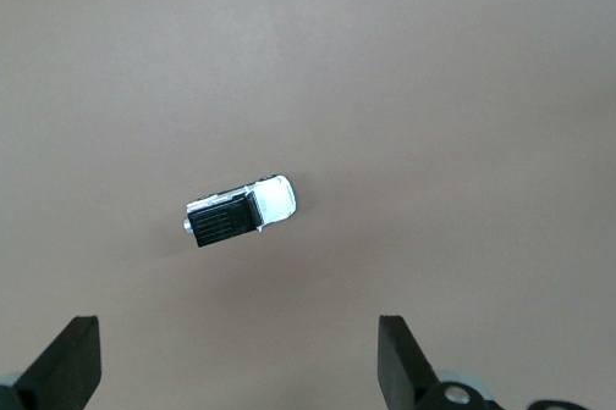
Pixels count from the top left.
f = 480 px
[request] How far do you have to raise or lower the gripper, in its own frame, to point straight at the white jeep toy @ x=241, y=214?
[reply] down by 4.5 cm
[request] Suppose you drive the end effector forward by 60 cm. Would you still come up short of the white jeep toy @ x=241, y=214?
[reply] nope
